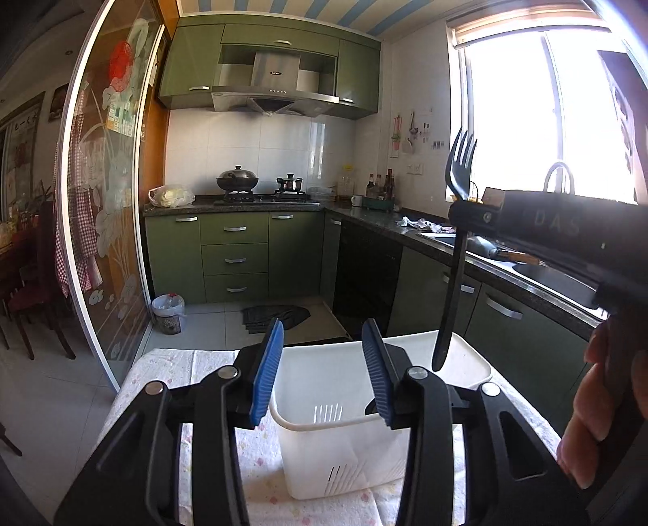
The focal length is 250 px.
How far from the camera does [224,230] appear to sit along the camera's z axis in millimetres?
1568

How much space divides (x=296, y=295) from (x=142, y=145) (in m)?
1.62

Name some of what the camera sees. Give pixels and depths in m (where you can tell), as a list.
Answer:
- stove (259,196)
- black plastic fork (454,263)
- bin (168,314): 1.379 m
- glass sliding door (105,202)
- floral cloth (182,364): 0.316 m
- white slotted utensil basket (344,457): 0.122 m

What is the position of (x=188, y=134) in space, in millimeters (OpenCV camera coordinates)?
(-1130, -1111, 1693)

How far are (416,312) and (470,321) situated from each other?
0.896 feet

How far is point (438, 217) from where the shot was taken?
1.46 metres

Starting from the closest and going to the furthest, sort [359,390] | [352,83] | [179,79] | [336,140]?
1. [359,390]
2. [179,79]
3. [352,83]
4. [336,140]

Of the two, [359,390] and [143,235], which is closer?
[359,390]

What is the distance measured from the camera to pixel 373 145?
77.03 inches

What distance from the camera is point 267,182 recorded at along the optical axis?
2.08m

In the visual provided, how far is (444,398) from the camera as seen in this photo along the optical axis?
0.06 metres

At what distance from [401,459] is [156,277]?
1825 millimetres

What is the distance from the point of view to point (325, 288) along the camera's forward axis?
6.182 ft

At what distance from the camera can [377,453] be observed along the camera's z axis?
0.418 feet

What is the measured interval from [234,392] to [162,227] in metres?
1.70

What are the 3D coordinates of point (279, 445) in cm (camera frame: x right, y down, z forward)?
(-4.6, 19.8, 21.8)

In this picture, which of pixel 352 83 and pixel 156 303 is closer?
pixel 156 303

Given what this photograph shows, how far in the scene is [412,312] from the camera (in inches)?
37.24
